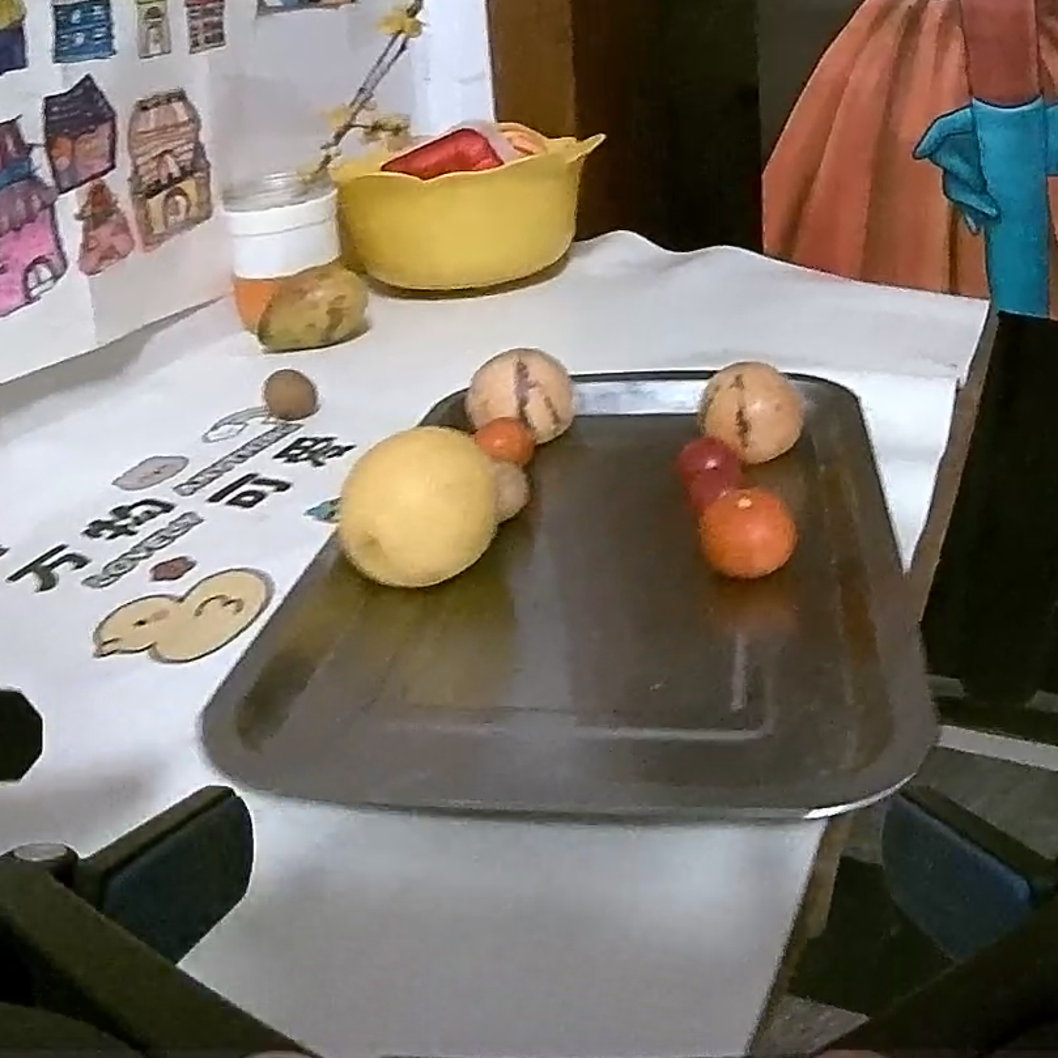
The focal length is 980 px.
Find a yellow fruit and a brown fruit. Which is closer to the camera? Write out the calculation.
Yellow fruit: pixel (421, 493), depth ≈ 32.5 cm
Brown fruit: pixel (748, 406), depth ≈ 39.7 cm
Comparison: 32.5 < 39.7
Answer: yellow fruit
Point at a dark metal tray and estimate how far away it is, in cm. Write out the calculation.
Location: (589, 671)
Edge pixels: (288, 595), (906, 595)
Apparent size = 906 − 288 = 618 px
Real size ≈ 20.6 cm
Distance from the camera = focal length × real size / apparent size = 980 × 20.6 / 618 = 32.7 cm
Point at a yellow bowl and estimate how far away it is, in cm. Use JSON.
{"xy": [508, 222], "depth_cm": 65.3}
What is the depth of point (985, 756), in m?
1.15
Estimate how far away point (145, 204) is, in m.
0.56
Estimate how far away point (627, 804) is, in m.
0.23
